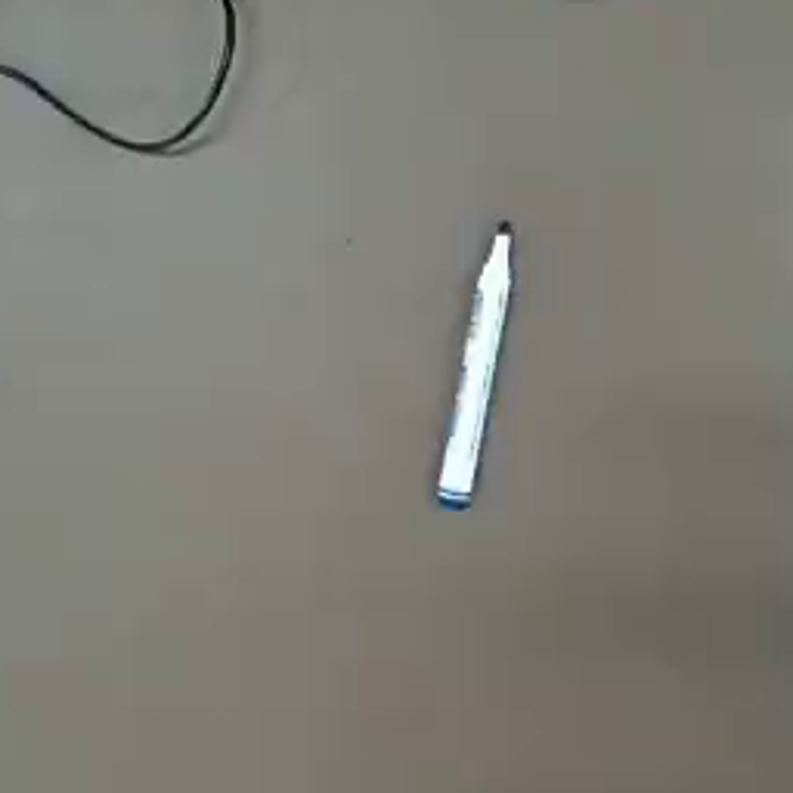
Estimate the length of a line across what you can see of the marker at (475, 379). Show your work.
Real size ≈ 13.4 cm
Opposite edges: (452, 505), (505, 225)
Size in the image = sqrt((505 - 452)^2 + (505 - 225)^2) = 285 px
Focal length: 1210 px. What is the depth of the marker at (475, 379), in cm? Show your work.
Depth = focal length * real size / size in the image = 1210 * 13.4 / 285 = 56.9 cm
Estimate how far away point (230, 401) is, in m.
0.577
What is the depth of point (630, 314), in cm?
57.4
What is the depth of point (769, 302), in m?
0.574
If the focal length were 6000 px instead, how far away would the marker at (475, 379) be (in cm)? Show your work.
Depth = focal length * real size / size in the image = 6000 * 13.4 / 285 = 282.1 cm
